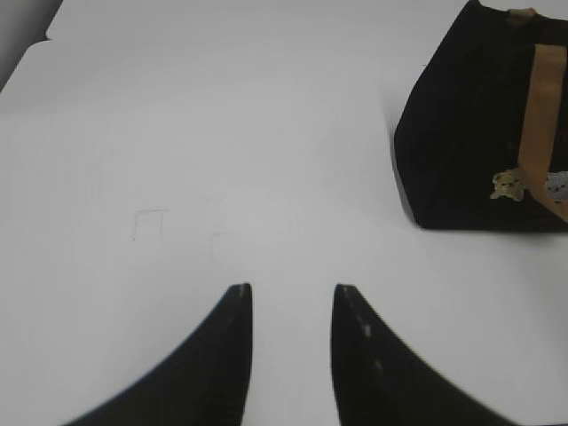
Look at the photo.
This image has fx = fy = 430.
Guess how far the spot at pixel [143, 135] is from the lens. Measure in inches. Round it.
18 in

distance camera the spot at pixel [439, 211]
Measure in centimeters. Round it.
40 cm

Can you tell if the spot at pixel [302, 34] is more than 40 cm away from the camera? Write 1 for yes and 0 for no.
1

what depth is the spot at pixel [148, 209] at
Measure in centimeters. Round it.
40 cm

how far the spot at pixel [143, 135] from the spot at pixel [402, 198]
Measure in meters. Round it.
0.28 m

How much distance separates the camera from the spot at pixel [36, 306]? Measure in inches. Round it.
13 in

